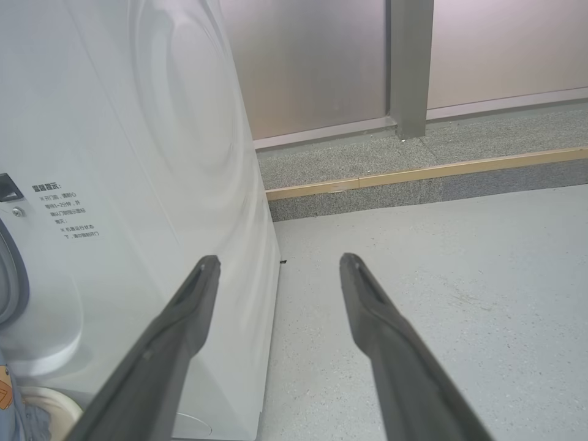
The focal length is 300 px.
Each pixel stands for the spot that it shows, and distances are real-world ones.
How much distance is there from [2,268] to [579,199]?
3.959ft

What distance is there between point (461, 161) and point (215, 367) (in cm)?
86.1

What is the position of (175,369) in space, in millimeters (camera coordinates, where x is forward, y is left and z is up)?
(68, 27, -34)

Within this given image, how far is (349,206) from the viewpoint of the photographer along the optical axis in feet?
3.088

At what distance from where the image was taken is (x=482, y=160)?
86.8cm

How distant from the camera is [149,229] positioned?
240 millimetres

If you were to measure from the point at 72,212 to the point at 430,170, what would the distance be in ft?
2.900

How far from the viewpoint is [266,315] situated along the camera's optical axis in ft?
1.950

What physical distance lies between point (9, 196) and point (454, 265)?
788mm

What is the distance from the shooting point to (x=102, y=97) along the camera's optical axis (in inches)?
7.85

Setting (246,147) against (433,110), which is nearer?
(246,147)

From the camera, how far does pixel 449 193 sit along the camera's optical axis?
91.6 centimetres

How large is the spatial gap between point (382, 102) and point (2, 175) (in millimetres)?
1064

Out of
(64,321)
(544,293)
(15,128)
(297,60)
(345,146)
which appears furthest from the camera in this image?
(345,146)

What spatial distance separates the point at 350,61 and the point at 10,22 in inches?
39.04

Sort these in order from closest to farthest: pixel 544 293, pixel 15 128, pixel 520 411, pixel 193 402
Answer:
1. pixel 15 128
2. pixel 193 402
3. pixel 520 411
4. pixel 544 293

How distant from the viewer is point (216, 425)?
1.300ft

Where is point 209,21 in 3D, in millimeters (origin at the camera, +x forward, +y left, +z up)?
(420, 121, 286)

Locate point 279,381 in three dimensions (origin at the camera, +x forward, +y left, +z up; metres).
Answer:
(0.546, 0.027, -0.293)

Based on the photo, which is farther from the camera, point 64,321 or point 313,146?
point 313,146

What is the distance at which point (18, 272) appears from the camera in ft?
0.896

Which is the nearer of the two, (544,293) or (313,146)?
(544,293)

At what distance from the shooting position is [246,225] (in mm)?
515
